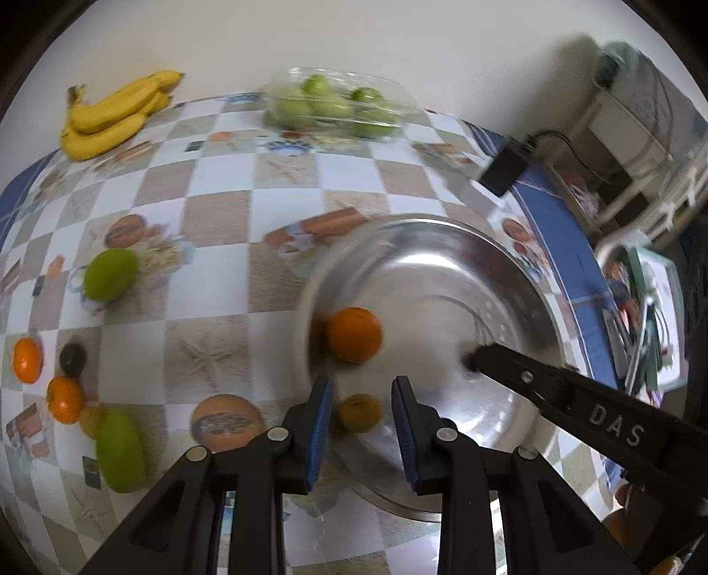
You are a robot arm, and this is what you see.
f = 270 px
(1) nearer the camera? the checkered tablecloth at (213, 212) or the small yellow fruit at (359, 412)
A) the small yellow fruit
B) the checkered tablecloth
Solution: A
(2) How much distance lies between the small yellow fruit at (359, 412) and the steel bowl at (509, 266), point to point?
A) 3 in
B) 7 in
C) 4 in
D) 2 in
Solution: B
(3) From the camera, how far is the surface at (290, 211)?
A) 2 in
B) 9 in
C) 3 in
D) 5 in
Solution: B
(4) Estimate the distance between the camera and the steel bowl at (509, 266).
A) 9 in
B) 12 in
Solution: A
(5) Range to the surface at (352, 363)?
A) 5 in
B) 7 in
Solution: B
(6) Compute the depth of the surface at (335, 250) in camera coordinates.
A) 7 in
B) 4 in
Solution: A
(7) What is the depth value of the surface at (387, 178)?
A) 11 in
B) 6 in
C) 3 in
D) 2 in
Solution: A
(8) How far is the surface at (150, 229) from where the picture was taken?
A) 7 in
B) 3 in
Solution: A
